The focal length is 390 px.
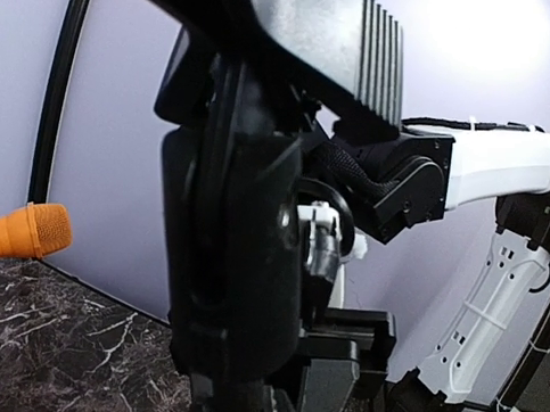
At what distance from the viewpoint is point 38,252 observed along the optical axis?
0.919 ft

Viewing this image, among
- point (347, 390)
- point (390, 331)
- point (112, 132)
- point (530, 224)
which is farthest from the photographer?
point (112, 132)

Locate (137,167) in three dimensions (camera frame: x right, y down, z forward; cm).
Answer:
(-25.1, -7.0, 68.1)

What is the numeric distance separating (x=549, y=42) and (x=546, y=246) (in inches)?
15.57

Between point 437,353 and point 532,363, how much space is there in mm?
356

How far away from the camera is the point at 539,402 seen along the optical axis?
615 mm

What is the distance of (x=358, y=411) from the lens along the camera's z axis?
54.8 centimetres

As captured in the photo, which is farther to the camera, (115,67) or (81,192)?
(81,192)

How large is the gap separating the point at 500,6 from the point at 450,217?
0.361 metres

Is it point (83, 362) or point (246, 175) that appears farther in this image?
point (83, 362)

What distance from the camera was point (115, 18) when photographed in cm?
64.6

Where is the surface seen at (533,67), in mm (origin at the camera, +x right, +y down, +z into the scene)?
(430, -220, 520)

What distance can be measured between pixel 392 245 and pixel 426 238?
5.8cm

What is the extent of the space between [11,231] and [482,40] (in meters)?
0.674

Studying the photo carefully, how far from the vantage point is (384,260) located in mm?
625

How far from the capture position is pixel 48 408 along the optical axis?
0.359 meters

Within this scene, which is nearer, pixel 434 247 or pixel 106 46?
pixel 434 247

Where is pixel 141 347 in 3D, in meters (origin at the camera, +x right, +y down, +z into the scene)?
(-0.199, 0.218, 0.546)

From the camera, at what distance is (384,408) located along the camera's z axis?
1.872ft

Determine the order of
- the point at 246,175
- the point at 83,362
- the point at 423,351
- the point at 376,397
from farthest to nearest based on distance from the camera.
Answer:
the point at 423,351
the point at 376,397
the point at 83,362
the point at 246,175

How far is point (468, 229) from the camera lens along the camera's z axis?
0.590 meters

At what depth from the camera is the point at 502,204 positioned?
1.224 feet

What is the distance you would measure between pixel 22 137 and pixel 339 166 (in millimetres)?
682
